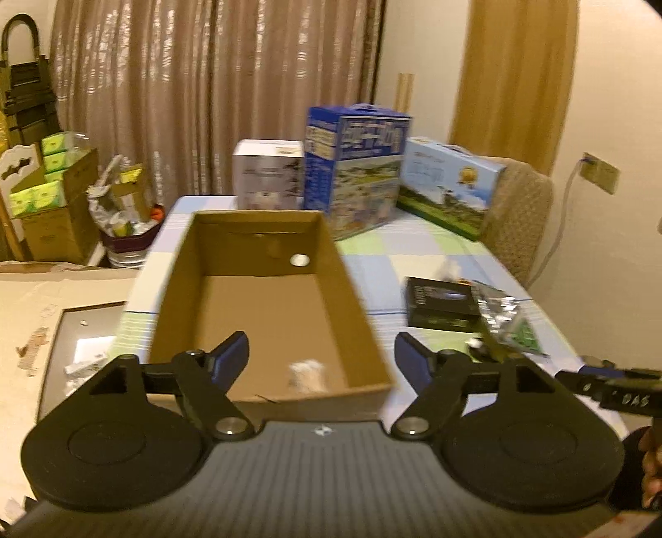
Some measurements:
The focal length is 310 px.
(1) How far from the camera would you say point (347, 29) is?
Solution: Looks like 122.1 cm.
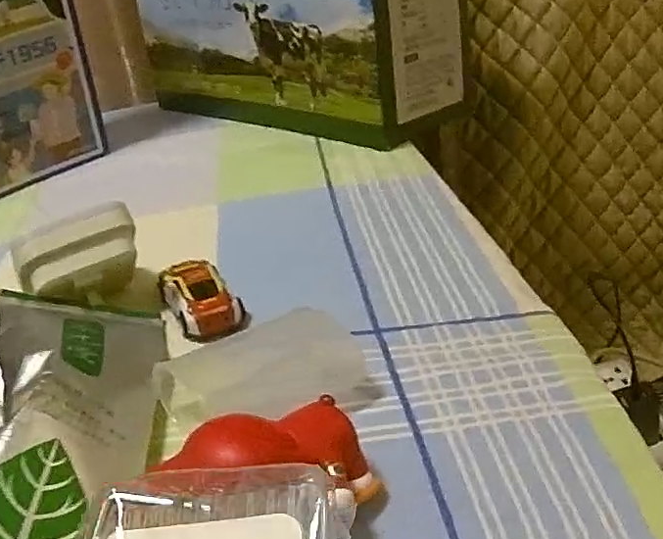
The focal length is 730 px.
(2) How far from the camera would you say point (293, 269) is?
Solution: Looks like 40.7 cm.
